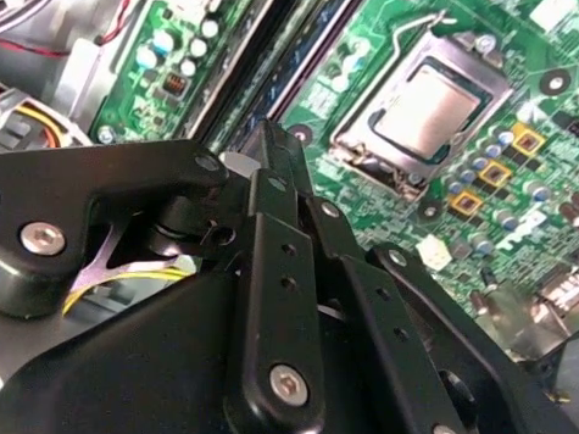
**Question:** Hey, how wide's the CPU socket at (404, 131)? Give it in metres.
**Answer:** 0.066

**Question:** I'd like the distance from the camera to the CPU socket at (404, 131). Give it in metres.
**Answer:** 0.203

